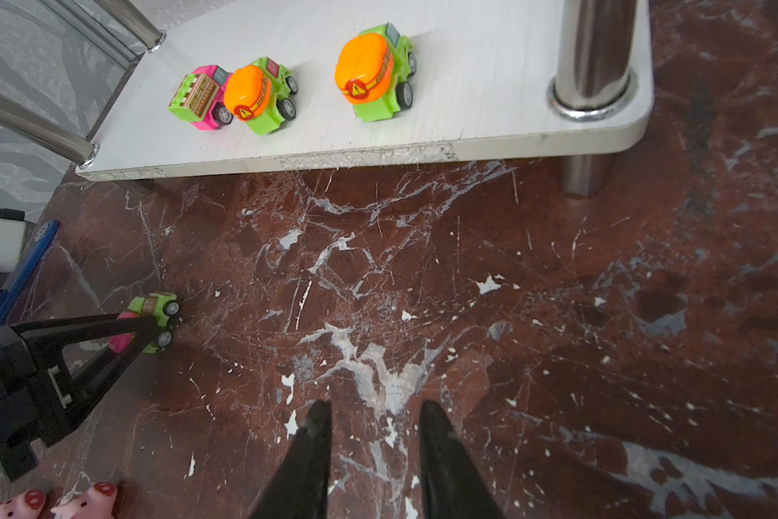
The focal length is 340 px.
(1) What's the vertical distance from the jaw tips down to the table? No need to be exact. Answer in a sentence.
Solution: The tips are 99 mm up.
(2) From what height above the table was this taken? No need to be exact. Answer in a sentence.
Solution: The camera is at 194 mm.
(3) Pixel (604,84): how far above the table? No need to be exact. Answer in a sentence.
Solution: It's 77 mm up.
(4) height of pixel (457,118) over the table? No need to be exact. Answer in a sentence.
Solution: It's 65 mm up.
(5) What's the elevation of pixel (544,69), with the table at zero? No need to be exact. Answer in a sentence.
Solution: Its height is 65 mm.
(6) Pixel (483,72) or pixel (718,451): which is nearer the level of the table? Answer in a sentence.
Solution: Pixel (718,451) is lower.
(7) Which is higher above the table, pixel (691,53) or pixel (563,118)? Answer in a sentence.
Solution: Pixel (563,118) is higher.
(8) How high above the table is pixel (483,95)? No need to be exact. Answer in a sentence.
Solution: Its height is 65 mm.
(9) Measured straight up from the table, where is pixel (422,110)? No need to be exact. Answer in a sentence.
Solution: It's 66 mm up.
